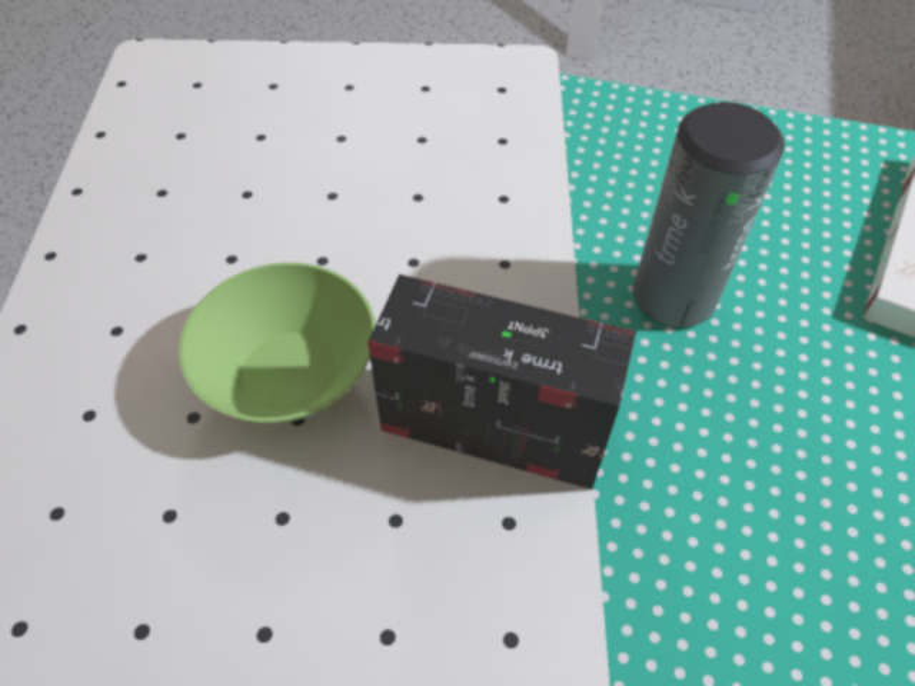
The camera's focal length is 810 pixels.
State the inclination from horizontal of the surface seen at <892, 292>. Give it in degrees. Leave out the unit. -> 1
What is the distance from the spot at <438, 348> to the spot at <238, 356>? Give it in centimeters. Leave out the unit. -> 15.2
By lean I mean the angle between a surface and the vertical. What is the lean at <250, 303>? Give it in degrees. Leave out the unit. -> 36
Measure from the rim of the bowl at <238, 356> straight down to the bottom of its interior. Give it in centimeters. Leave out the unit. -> 3.5
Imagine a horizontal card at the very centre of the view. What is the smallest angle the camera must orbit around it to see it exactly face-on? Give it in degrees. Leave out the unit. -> 35
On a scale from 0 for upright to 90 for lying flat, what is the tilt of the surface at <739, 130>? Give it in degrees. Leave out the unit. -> 90
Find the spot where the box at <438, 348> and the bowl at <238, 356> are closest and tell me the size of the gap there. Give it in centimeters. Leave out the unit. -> 1.1
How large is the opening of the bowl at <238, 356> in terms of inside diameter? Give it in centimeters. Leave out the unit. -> 10.4
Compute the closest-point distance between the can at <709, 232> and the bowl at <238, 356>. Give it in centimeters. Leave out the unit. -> 16.3
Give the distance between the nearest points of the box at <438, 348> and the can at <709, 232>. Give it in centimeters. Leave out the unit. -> 7.8
